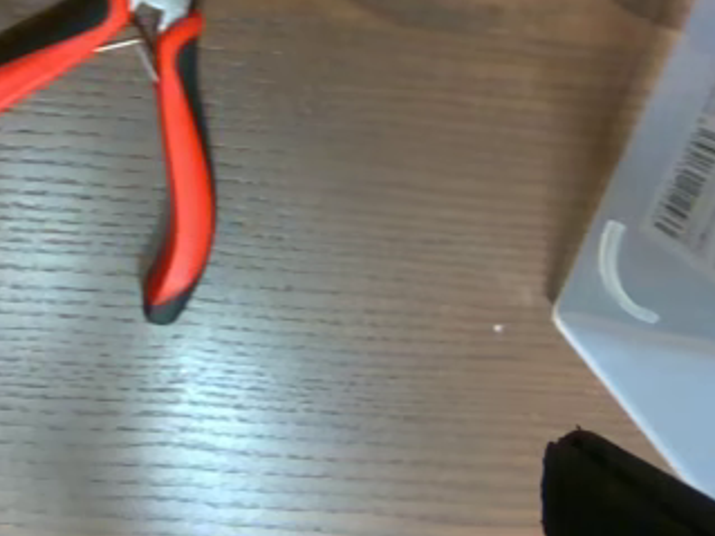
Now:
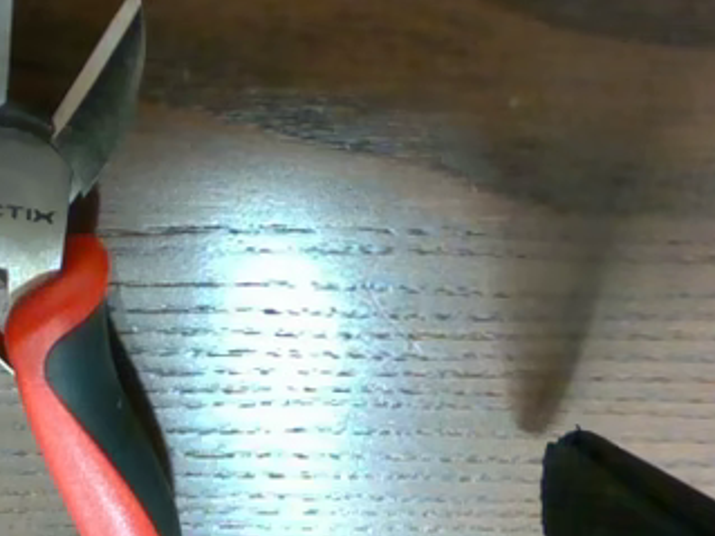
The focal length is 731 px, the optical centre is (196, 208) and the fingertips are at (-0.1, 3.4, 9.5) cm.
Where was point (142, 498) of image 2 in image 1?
[203, 159]
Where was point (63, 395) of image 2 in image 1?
[177, 76]
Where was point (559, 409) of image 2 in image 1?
[404, 148]
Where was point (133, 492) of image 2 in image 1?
[199, 152]
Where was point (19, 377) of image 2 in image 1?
[157, 72]
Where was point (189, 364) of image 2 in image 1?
[227, 103]
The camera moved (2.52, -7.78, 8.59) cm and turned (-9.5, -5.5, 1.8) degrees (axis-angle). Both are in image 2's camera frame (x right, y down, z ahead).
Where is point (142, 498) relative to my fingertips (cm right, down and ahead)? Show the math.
Same point in image 1: (203, 159)
Lens distortion: small
Corrected for the turn = (203, 159) rotated by (9.5, 5.5, -1.8) degrees = (271, 33)
Parallax in y = 33 - 498 = -465 px
Pixels from centre = 33 - 208 = -175 px
Depth = (focal length × move down - pixels from centre × move ahead) / parallax = (731 × (-7.78) - (-175) × 8.59) / (-465) = (-5687.18 - (-1503.25)) / (-465) = -4183.93 / (-465) = 9.0 cm
Right of the camera = (x - centre x) × depth / focal length = (142 - 196) × 9.0 / 731 = -0.7 cm
Down from the camera = (y - centre y) × depth / focal length = (498 - 208) × 9.0 / 731 = 3.6 cm
From the fingertips = (right, down, depth) - fingertips = (-0.7, 3.6, 9.0) - (-0.1, 3.4, 9.5) = (-0.6, 0.2, -0.5) cm
Between the fingers? yes
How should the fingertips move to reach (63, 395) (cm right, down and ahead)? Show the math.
Same point in image 1: (177, 76)
Lens distortion: small
Corrected for the turn = (177, 76) rotated by (9.5, 5.5, -1.8) degrees = (242, -55)
Parallax in y = -55 - 395 = -450 px
Pixels from centre = -55 - 208 = -263 px
Depth = (focal length × move down - pixels from centre × move ahead) / parallax = (731 × (-7.78) - (-263) × 8.59) / (-450) = (-5687.18 - (-2259.17)) / (-450) = -3428.01 / (-450) = 7.6 cm
Right of the camera = (x - centre x) × depth / focal length = (63 - 196) × 7.6 / 731 = -1.4 cm
Down from the camera = (y - centre y) × depth / focal length = (395 - 208) × 7.6 / 731 = 1.9 cm
From the fingertips = (right, down, depth) - fingertips = (-1.4, 1.9, 7.6) - (-0.1, 3.4, 9.5) = (-1.3, -1.5, -1.9) cm
Between the fingers? no
